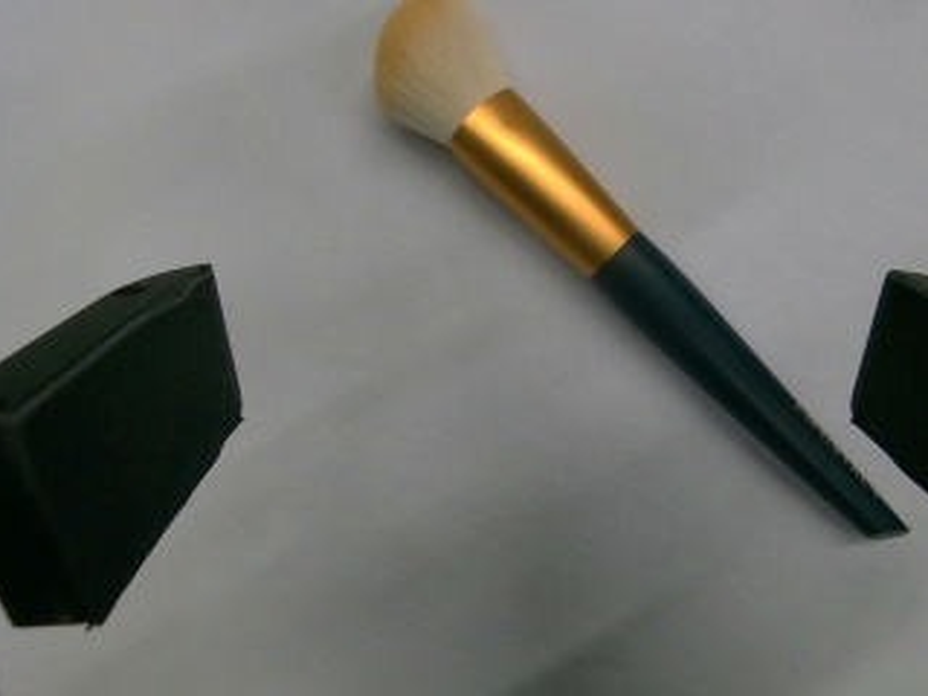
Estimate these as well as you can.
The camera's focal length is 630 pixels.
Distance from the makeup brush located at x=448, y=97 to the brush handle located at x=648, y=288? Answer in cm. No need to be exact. 6 cm
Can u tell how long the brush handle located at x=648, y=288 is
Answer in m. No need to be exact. 0.10 m
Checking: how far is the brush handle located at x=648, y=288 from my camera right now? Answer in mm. 147 mm
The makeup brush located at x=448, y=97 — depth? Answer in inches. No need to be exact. 6 in
